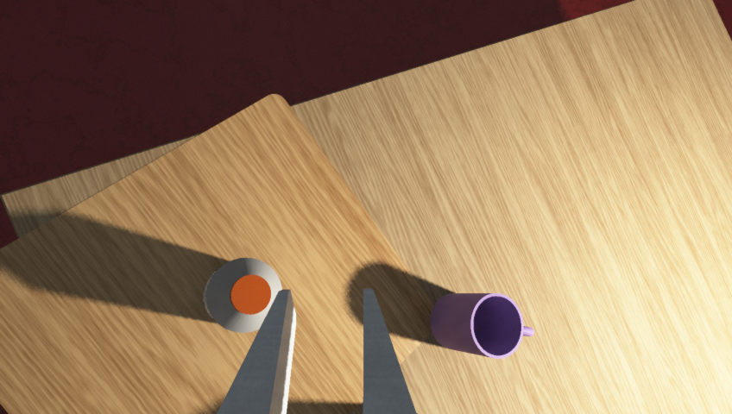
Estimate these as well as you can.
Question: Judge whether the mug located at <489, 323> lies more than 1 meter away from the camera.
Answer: No

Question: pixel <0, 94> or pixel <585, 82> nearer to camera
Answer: The closer one is pixel <585, 82>.

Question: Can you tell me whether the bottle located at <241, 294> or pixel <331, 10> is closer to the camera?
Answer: It looks like the bottle located at <241, 294> is nearer.

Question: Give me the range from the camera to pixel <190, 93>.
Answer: 1.10 meters or so.

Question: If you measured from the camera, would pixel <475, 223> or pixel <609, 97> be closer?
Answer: Should be pixel <475, 223>.

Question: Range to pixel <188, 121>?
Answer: Looks like 1.09 meters.

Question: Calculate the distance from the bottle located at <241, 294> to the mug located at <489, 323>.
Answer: About 0.32 meters apart.

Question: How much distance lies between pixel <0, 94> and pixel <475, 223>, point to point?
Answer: Around 1.02 meters.

